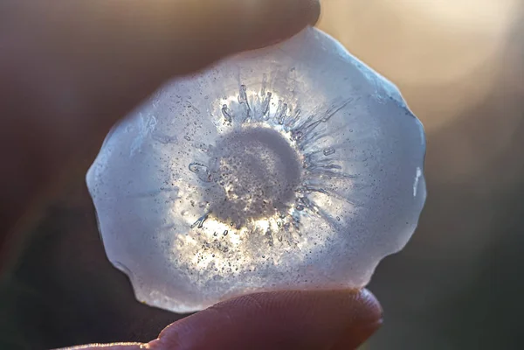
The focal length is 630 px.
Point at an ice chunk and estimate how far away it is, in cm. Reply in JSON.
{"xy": [260, 178], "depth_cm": 8.5}
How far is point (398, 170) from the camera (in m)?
0.084
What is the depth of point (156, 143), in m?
0.087
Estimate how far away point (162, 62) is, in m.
0.087
